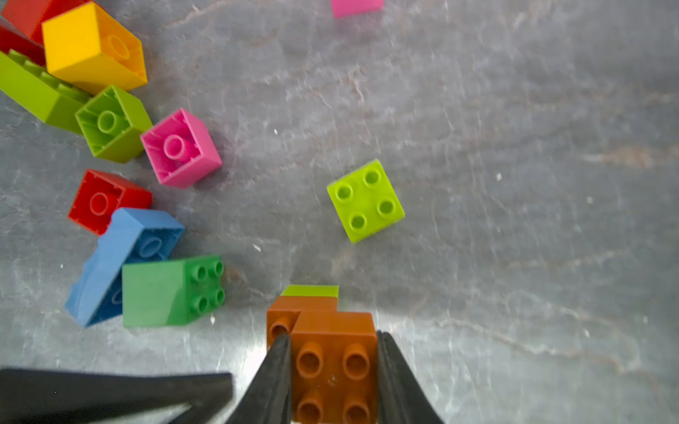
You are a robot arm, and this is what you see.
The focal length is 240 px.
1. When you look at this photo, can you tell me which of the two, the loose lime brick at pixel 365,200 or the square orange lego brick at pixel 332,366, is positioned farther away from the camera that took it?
That would be the loose lime brick.
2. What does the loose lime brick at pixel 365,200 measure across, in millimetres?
Looks like 32 millimetres.
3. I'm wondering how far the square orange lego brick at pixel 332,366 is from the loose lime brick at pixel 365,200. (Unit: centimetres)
Roughly 7.3 centimetres.
